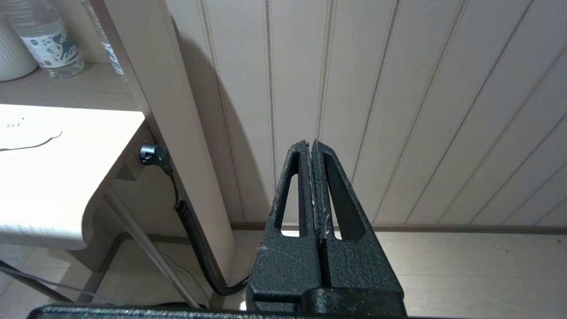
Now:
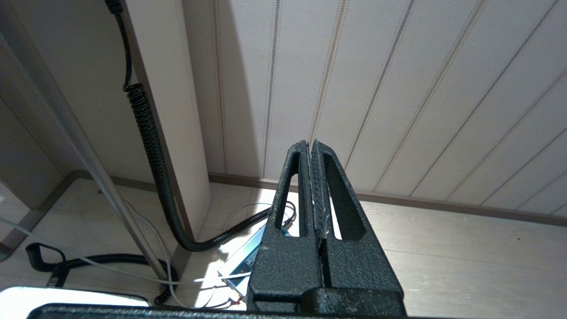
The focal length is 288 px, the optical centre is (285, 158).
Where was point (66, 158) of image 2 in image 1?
[114, 225]
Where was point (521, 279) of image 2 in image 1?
[509, 288]
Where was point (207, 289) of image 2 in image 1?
out of view
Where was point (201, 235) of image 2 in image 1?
[231, 279]
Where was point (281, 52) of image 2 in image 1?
[277, 137]
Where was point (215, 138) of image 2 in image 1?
[233, 197]
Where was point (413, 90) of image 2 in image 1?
[386, 153]
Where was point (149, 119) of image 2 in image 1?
[189, 220]
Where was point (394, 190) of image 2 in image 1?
[390, 221]
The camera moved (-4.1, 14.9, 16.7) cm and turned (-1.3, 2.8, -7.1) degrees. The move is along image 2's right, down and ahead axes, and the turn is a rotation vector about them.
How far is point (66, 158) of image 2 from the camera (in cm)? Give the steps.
Match in image 1: (114, 225)
Lens distortion: small
Without the rotation = (114, 225) rotated by (1.3, -2.8, 7.1) degrees = (88, 197)
Disparity in y = 197 - 158 = 39 px
Pixels from centre = 197 - 158 = 39 px
Depth = (focal length * move down - pixels from centre * move ahead) / disparity = (288 * 14.9 - 39 * 16.7) / 39 = (4291.2 - 651.3) / 39 = 3639.9 / 39 = 93.3 cm
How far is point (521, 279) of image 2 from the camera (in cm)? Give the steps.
Match in image 1: (509, 288)
Lens distortion: small
Without the rotation = (509, 288) rotated by (1.3, -2.8, 7.1) degrees = (469, 301)
Disparity in x = 469 - 521 = -52 px
Pixels from centre = 469 - 285 = 184 px
Depth = (focal length * move right - pixels from centre * move ahead) / disparity = (288 * (-4.1) - 184 * 16.7) / (-52) = (-1180.8 - 3072.8) / (-52) = -4253.6 / (-52) = 81.8 cm
